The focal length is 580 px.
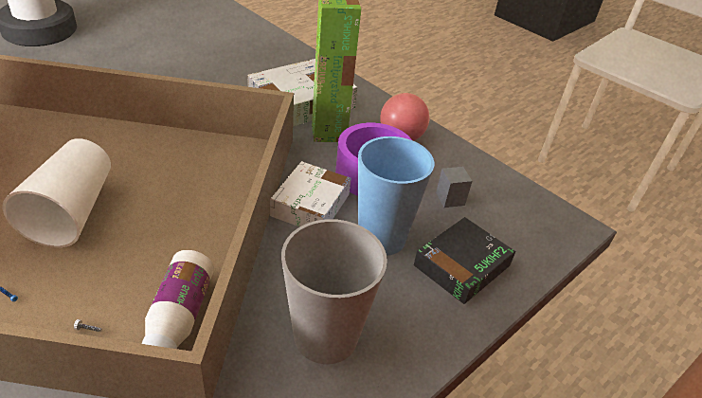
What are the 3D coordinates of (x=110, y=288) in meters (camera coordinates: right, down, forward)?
(-0.240, 0.089, 0.566)

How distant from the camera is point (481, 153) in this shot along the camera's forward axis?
80.1cm

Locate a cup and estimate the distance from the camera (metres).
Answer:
(390,198), 0.571 metres

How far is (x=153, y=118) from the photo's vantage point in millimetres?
771

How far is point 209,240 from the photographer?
62.7 cm

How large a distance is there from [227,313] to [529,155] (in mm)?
2069

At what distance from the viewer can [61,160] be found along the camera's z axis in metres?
0.59

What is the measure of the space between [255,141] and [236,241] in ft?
0.87

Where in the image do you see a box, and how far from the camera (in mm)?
(334, 64), 710 mm

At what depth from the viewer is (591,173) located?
91.60 inches

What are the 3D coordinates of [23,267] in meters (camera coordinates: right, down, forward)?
(-0.333, 0.070, 0.575)

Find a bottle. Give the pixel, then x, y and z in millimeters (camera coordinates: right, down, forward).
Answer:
(178, 299), at (-155, 91, 514)

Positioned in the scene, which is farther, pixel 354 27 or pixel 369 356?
pixel 354 27

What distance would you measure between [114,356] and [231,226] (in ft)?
0.76

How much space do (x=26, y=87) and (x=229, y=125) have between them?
27.8 cm

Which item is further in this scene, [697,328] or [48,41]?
[697,328]

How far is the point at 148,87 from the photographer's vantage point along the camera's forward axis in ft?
2.42

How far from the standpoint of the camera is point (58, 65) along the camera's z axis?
28.85 inches

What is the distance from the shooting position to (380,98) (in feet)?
2.90
